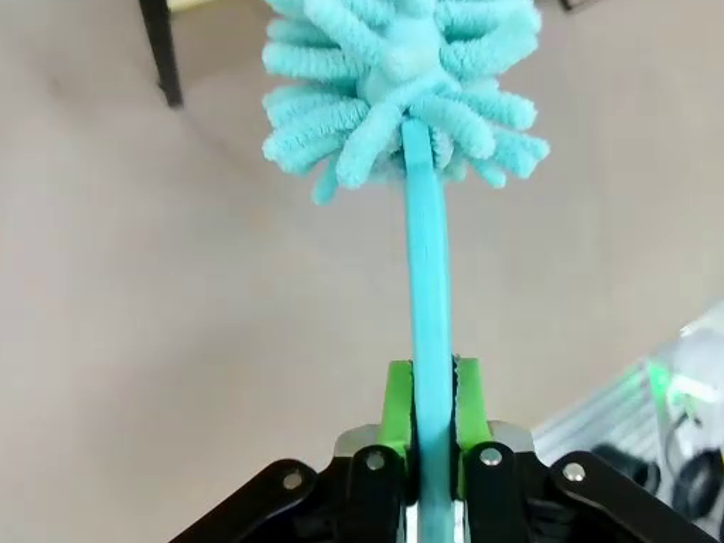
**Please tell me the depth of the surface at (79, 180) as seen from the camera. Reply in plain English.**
Relative to the camera, the surface at (79, 180) sits at a depth of 0.338m.

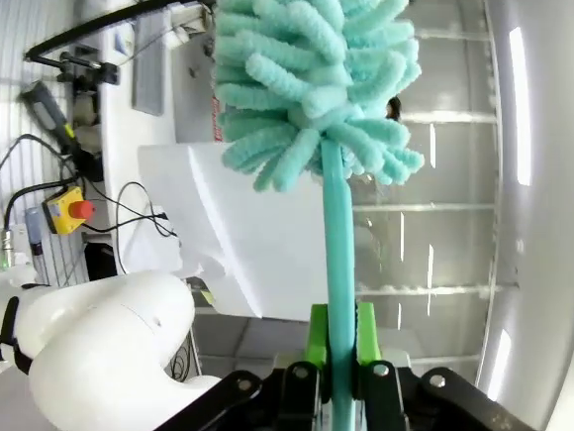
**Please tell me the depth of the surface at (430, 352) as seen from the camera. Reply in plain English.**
Relative to the camera, the surface at (430, 352) sits at a depth of 2.615m.

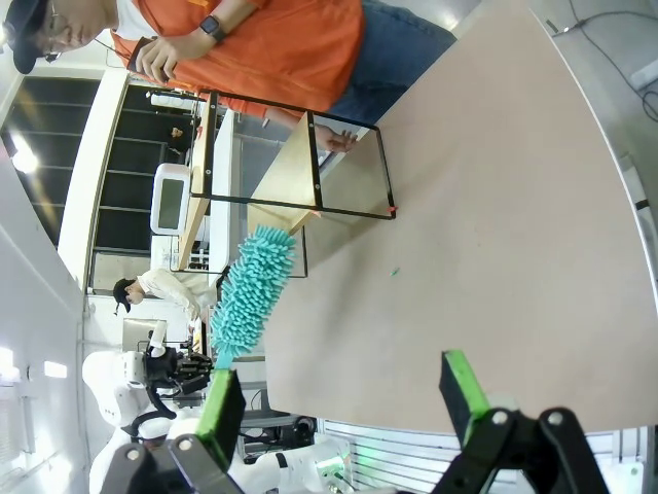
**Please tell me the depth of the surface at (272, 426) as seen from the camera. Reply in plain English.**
Relative to the camera, the surface at (272, 426) sits at a depth of 2.401m.

